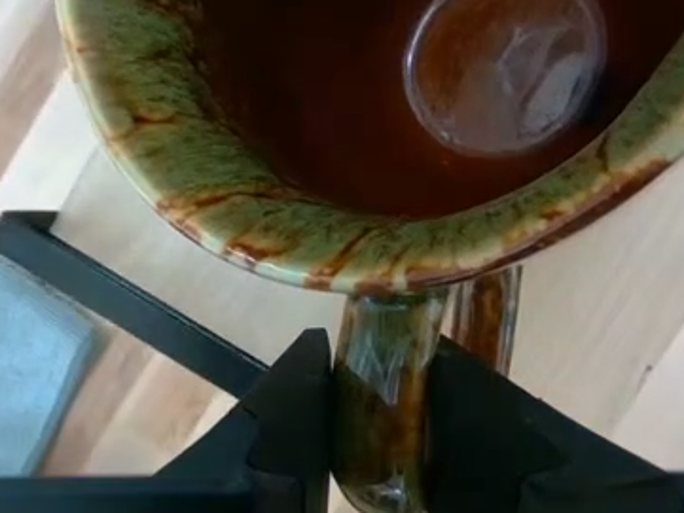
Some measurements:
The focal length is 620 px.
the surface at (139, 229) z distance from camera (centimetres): 20.4
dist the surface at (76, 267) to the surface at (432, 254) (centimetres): 14.2
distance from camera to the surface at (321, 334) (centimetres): 10.4
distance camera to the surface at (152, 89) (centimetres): 9.3
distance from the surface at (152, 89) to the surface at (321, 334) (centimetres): 4.8
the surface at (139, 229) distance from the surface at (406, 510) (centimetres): 14.4
